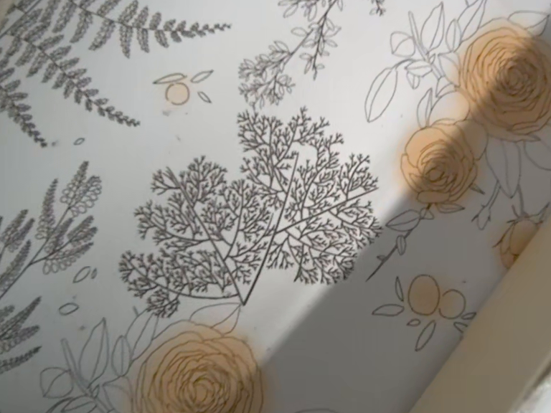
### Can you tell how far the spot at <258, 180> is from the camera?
6.4 in.

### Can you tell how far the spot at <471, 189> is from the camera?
6.4 in.

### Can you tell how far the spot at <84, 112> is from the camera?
6.6 in.

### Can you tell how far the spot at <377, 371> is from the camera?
5.9 in.

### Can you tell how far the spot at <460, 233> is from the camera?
6.3 in.

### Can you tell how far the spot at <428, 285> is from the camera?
6.1 in.

